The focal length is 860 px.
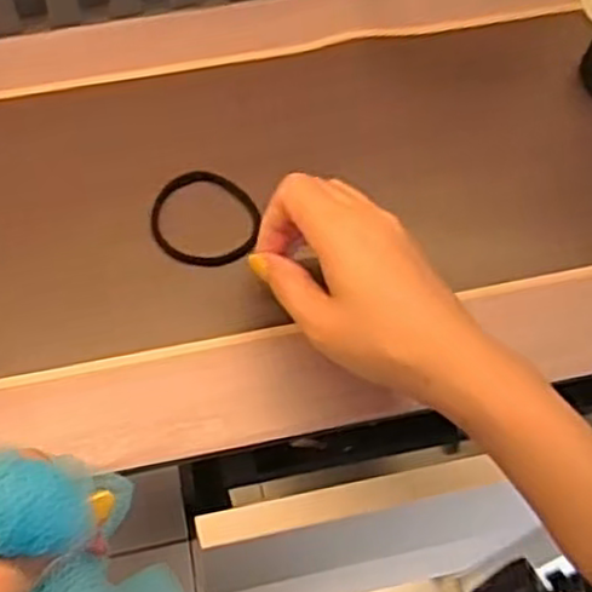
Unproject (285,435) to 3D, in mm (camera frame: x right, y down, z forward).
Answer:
(-6, 76, 454)

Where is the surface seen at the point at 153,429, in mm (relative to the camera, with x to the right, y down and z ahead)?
(-74, 70, 437)

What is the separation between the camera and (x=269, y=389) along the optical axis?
46.2 centimetres

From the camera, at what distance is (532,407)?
36.2 centimetres

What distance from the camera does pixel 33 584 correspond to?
0.968ft

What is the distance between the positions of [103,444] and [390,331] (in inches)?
6.38

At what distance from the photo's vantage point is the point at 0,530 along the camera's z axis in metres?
0.29

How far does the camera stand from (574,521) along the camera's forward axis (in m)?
0.35

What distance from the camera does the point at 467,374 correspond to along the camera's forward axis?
366 millimetres

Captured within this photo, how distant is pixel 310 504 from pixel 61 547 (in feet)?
0.58

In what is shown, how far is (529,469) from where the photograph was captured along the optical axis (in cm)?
35.7

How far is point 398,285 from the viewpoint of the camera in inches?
14.75

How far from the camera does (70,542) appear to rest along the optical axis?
0.981 feet

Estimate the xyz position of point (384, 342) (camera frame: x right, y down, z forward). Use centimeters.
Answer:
(3.8, 2.2, 37.3)
